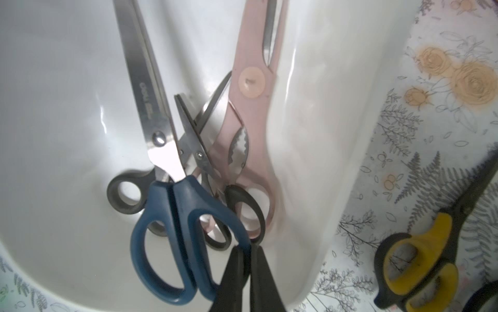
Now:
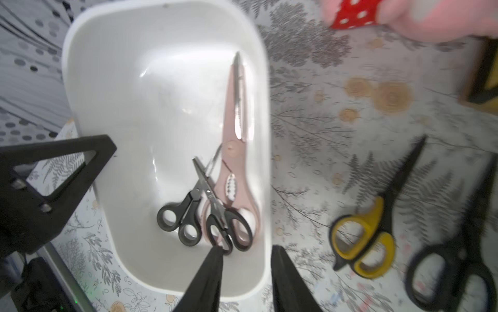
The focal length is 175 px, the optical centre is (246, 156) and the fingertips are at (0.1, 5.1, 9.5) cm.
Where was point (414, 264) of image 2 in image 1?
[474, 304]
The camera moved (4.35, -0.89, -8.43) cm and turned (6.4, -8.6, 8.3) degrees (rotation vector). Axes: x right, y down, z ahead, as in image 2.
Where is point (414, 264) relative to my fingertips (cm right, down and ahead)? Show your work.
Match in image 1: (474, 304)
Lens distortion: small
Corrected for the turn = (474, 304) rotated by (-6.4, 8.6, -8.3) degrees = (634, 340)
Shift in x = 634 - 414 = 220 px
Pixels from centre = 634 - 246 = 388 px
Depth = (focal length * move right - pixels from centre * move ahead) / shift = (175 * 4.35 - 388 * (-8.43)) / 220 = (761.25 - (-3270.84)) / 220 = 4032.09 / 220 = 18.3 cm
Right of the camera ~ 17.7 cm
Down from the camera ~ 10.6 cm
From the fingertips = (right, down, depth) - fingertips = (17.7, 10.6, 18.3) - (0.1, 5.1, 9.5) = (17.6, 5.5, 8.8) cm
Between the fingers? no
